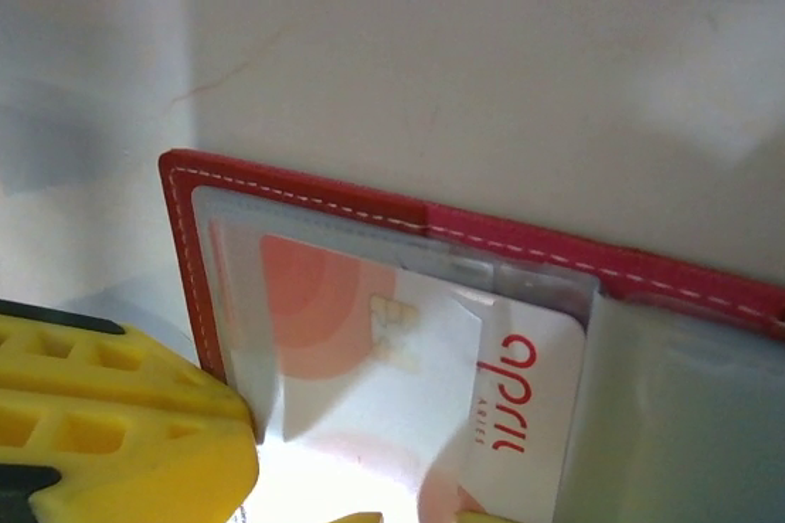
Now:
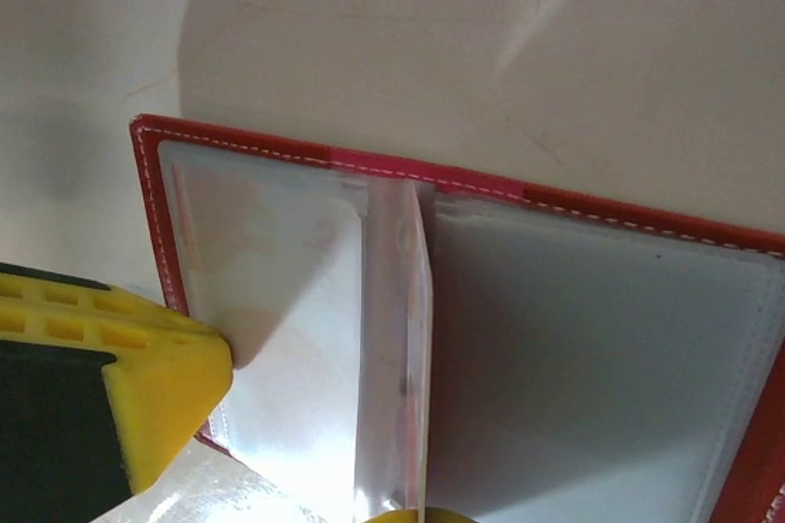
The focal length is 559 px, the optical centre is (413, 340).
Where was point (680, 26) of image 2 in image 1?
out of view
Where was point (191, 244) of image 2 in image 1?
[234, 321]
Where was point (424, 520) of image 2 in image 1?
on the gripper
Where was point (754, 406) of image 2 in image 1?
out of view
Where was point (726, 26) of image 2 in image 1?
out of view
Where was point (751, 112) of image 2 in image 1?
out of view
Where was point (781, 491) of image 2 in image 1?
out of view
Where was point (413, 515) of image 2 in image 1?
on the gripper
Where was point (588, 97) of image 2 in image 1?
out of view
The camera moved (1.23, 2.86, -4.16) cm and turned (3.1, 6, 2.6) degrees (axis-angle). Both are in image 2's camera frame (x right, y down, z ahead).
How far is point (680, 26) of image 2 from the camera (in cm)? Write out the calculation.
Match in image 1: out of view, so can't triangulate
Depth ≈ 8.0 cm
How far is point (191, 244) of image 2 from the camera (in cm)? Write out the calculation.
Match in image 1: (234, 321)
Lens distortion: small
With the camera's turn undone = (234, 321) rotated by (-3.1, -6, -2.6) degrees = (167, 361)
Shift in y = 361 − 244 = 117 px
Pixels from centre = 361 − 340 = 21 px
Depth = (focal length × move down − pixels from centre × move ahead) ÷ shift = (559 × 2.86 − 21 × (-4.16)) ÷ 117 = (1598.74 − (-87.36)) ÷ 117 = 1686.1 ÷ 117 = 14.4 cm
